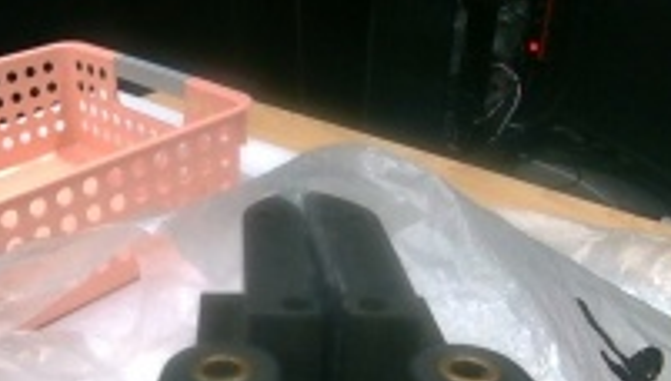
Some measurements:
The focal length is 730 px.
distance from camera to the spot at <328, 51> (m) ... 1.59
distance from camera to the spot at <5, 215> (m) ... 0.32
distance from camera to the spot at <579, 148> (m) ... 2.04
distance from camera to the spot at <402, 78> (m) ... 1.69
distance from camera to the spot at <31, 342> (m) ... 0.35
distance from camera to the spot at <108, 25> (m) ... 1.43
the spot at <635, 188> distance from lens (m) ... 1.89
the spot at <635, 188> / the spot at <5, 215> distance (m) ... 1.80
